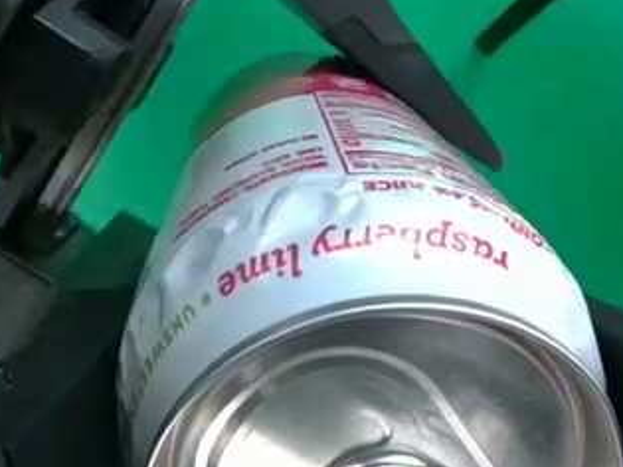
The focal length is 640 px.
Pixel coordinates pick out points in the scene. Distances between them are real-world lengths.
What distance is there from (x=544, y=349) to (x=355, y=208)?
2.5 cm

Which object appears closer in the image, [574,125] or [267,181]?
[267,181]

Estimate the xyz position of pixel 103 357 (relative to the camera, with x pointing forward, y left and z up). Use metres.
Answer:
(0.080, 0.026, -0.015)

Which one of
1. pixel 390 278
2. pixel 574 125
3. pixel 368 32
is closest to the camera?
pixel 390 278

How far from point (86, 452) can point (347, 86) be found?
7.6 cm

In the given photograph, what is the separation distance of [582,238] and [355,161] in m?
0.314

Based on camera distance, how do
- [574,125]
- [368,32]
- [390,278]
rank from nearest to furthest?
[390,278]
[368,32]
[574,125]

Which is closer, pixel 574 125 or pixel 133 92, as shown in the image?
pixel 133 92

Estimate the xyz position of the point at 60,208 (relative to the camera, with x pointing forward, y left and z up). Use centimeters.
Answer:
(14.9, 5.9, 0.6)

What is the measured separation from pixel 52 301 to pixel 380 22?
90 mm

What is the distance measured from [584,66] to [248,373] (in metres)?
0.350

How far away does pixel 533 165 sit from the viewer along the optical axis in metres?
0.357

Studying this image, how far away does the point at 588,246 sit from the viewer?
14.14 inches

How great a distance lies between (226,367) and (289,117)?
0.047 meters

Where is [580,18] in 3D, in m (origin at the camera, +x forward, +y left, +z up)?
(0.360, -0.152, 0.121)

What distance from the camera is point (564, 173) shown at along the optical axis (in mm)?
359

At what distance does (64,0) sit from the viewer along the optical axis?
11.7cm

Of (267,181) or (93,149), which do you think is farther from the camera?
(93,149)

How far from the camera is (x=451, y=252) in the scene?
2.65 inches

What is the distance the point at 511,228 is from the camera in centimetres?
7.5

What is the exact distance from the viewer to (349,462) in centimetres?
7.1

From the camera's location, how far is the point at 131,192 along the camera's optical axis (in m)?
0.341

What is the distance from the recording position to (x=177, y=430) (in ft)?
0.221
